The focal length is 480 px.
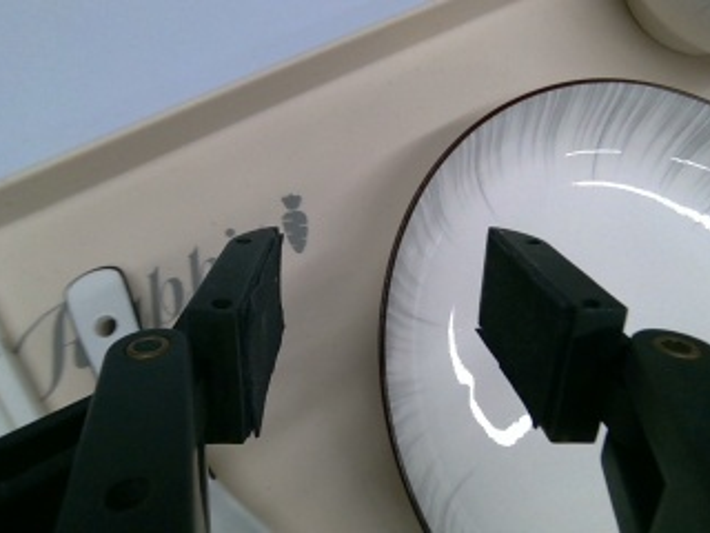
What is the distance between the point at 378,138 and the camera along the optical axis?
174mm

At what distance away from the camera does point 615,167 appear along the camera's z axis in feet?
0.617

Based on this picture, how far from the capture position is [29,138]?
15.3 cm

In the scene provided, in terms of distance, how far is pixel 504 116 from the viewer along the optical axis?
0.166m

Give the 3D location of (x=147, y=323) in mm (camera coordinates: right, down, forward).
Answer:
(-63, 17, 145)

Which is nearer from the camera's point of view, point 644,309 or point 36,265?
point 36,265

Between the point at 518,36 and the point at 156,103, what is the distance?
0.144 m

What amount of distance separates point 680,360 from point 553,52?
6.66 inches

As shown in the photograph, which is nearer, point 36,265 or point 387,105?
point 36,265

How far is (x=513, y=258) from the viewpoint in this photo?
0.095 metres

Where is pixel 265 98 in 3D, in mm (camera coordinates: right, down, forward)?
(-31, -57, 164)

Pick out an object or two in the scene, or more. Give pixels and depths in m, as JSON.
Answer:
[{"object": "white spoon handle", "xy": [105, 318], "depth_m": 0.141}, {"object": "plate", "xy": [660, 223], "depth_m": 0.191}]

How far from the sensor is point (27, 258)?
0.142m

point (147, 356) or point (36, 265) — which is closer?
point (147, 356)

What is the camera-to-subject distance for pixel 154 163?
0.156 meters

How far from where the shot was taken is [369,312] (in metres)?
0.159

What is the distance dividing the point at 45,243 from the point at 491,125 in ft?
0.485

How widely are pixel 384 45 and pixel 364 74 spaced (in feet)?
0.042
